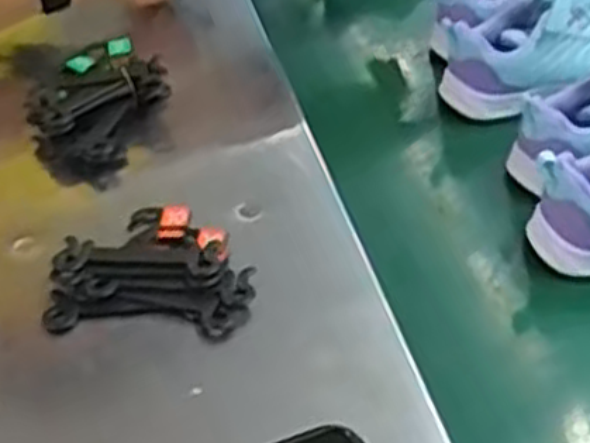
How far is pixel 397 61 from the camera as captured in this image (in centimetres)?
92.3

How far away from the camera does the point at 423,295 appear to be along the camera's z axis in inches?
26.86

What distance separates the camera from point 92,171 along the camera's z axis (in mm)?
729

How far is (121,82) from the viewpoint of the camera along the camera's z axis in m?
0.762

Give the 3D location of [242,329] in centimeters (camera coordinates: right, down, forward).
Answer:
(-3.1, 6.4, 60.2)

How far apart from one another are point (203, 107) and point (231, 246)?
1.271 feet

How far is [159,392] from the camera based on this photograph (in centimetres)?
55.9

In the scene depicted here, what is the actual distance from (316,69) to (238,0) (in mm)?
94

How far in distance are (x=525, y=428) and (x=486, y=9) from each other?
0.371 m

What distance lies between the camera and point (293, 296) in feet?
2.006

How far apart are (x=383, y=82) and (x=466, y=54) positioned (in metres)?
0.161

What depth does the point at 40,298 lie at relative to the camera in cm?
61.7

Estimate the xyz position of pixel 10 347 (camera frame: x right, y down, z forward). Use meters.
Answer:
(-0.167, 0.074, 0.590)

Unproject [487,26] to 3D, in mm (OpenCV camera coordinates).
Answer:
(149, -151, 817)

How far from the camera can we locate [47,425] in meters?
0.540

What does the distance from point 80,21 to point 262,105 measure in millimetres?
183

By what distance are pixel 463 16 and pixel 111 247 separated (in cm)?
35.0

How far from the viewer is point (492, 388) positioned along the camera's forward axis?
616mm
